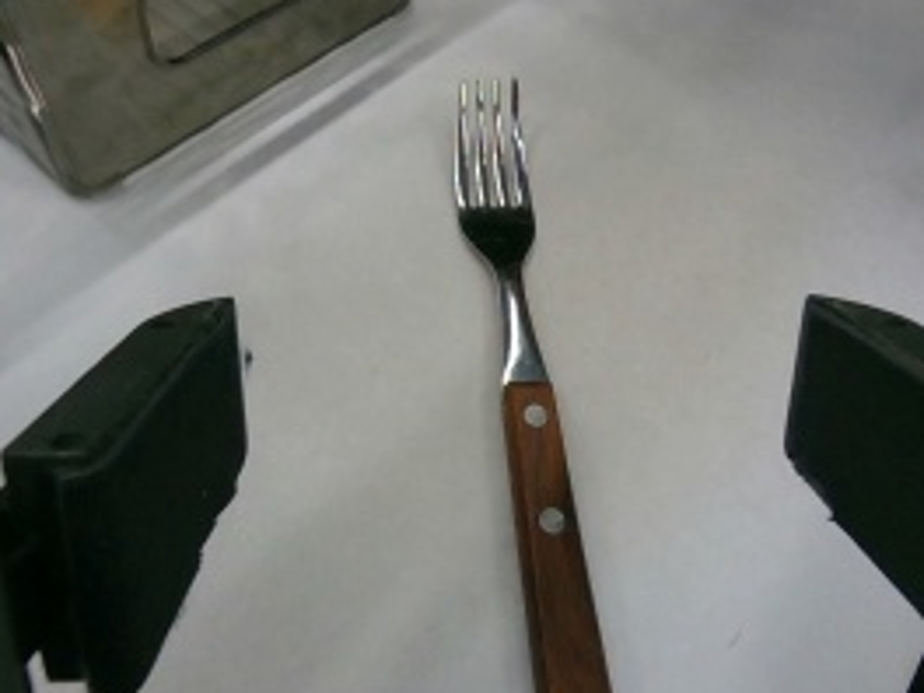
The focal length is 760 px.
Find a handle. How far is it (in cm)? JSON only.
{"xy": [568, 663], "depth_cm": 16.0}
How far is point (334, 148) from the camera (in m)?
0.249
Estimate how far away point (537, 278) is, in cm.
22.6
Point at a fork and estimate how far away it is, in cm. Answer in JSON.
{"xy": [491, 176], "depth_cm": 24.8}
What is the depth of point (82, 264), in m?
0.214
